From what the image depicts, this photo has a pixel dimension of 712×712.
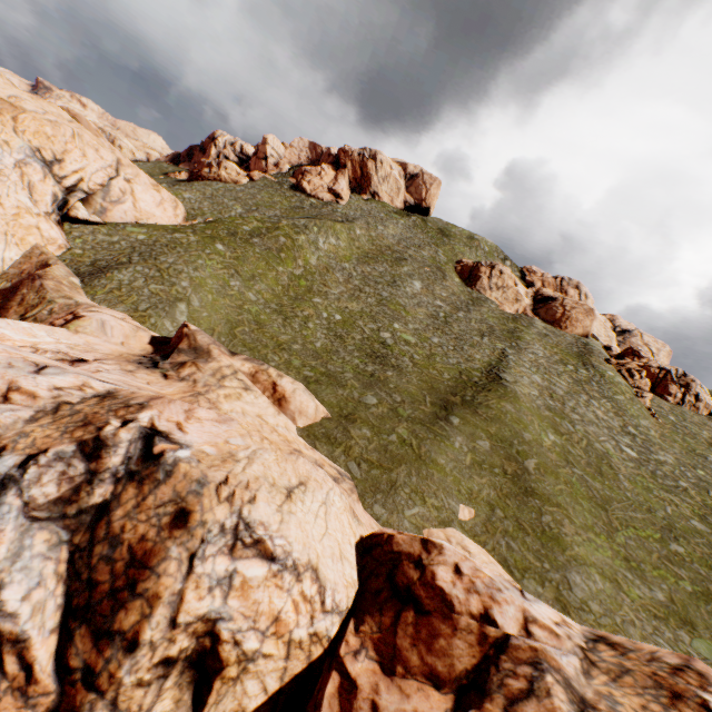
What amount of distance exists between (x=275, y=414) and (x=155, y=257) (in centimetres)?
2031

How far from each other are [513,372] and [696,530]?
17.6m

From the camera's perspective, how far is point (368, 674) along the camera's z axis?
9.27 metres

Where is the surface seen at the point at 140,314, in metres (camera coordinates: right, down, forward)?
(-15.59, -3.02, 25.78)

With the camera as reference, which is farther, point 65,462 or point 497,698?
point 65,462

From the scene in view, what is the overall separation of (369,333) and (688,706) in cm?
3271

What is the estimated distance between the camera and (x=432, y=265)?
6300cm

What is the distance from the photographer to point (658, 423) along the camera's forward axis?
130 ft

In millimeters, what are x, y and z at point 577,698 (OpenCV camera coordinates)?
(5177, 7980, 8305)

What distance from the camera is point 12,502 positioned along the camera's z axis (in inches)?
338

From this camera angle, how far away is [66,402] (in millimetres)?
11648

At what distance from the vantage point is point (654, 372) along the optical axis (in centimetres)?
4969

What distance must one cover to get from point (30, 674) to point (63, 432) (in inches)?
216

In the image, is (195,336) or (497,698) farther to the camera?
(195,336)

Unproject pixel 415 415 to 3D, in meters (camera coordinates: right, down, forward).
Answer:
(4.44, 4.44, 26.53)

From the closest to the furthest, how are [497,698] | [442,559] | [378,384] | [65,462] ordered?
[497,698]
[65,462]
[442,559]
[378,384]

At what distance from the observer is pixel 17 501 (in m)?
8.64

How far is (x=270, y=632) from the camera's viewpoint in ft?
30.9

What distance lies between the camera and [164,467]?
32.8 ft

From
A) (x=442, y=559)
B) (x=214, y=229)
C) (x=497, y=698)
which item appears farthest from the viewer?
(x=214, y=229)

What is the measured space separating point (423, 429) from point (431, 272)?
1613 inches

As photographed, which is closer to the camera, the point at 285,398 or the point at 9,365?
the point at 9,365

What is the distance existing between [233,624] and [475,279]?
6185 centimetres
